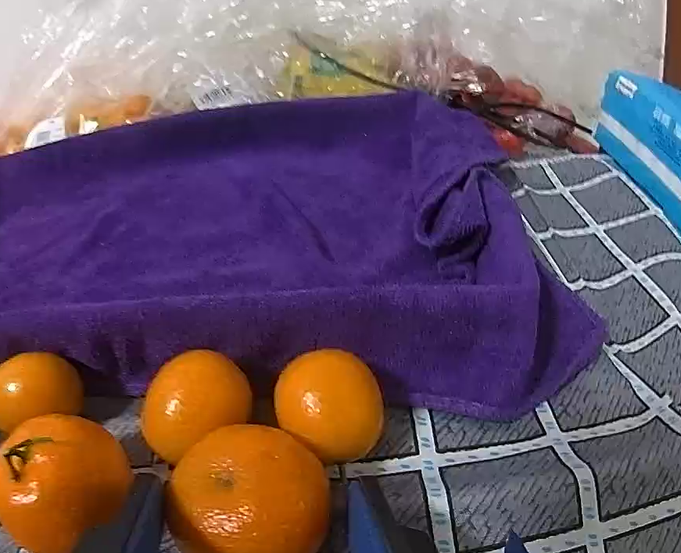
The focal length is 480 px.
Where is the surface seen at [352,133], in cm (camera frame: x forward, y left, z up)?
(29.9, -1.0, 9.1)

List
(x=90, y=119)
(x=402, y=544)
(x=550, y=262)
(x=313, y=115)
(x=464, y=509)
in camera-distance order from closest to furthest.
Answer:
(x=402, y=544), (x=464, y=509), (x=550, y=262), (x=313, y=115), (x=90, y=119)

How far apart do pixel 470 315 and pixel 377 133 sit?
186 mm

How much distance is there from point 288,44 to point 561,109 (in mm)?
210

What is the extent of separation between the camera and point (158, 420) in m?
0.12

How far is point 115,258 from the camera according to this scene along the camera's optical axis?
8.81 inches

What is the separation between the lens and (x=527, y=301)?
14.1 cm

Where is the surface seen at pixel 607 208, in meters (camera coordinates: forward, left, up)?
(0.241, -0.151, 0.044)

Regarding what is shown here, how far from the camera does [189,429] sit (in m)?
0.12

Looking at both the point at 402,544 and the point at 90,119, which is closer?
the point at 402,544

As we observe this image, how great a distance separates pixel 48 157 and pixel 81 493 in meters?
0.29

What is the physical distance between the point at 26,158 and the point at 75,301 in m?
0.18

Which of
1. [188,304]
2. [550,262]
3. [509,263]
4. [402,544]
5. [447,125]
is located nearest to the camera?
[402,544]

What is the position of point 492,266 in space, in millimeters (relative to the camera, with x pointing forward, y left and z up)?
(169, -55, 5)

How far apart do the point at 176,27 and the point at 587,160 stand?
0.32 m

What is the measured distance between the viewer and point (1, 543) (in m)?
0.11

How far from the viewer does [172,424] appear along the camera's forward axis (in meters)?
0.12

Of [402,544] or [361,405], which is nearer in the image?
[402,544]

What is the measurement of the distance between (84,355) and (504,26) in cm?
38.9

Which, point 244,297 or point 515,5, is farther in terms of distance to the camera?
point 515,5

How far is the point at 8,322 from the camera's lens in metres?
0.14

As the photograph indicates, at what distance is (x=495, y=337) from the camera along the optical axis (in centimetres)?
14.1

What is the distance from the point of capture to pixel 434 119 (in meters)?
0.27
